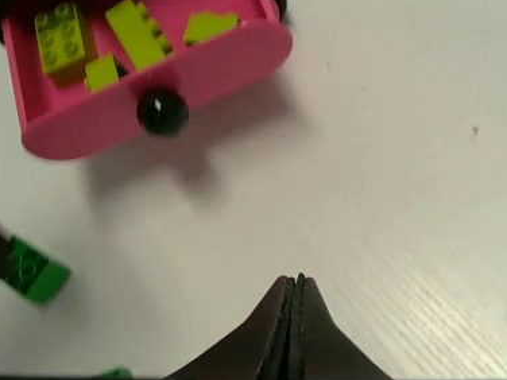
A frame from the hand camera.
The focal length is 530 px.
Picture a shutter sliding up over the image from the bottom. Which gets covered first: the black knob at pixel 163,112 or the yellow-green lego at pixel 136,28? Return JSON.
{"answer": "the black knob"}
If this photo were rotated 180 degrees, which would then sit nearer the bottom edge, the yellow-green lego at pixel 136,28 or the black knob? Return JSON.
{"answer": "the yellow-green lego"}
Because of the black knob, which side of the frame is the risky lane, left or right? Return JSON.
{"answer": "left"}
